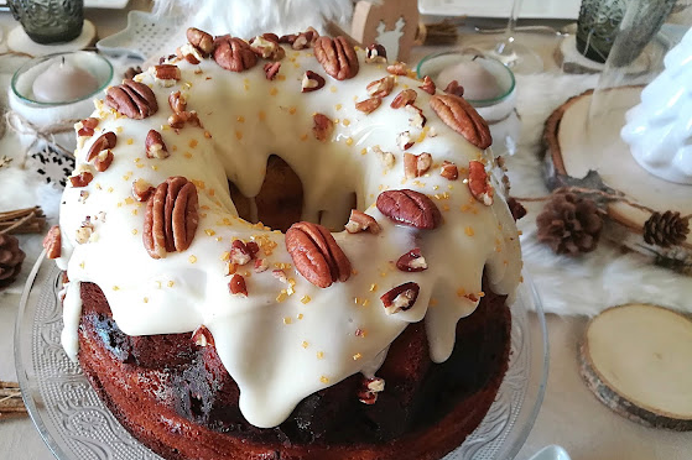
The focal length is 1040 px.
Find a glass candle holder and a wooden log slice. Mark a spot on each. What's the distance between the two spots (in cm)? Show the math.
Glass candle holder: pixel (480, 90), depth ≈ 71.8 cm
Wooden log slice: pixel (613, 172), depth ≈ 72.4 cm
Difference across the image ≈ 10.8 cm
Depth difference = 72.4 - 71.8 = 0.6 cm
Total distance = √(difference across the image² + depth difference²) = √(10.8² + 0.6²) = 10.8 cm
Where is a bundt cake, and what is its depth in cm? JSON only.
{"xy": [287, 262], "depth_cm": 48.6}
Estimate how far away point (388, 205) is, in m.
0.498
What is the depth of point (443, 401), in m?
0.525
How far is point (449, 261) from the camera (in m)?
0.494
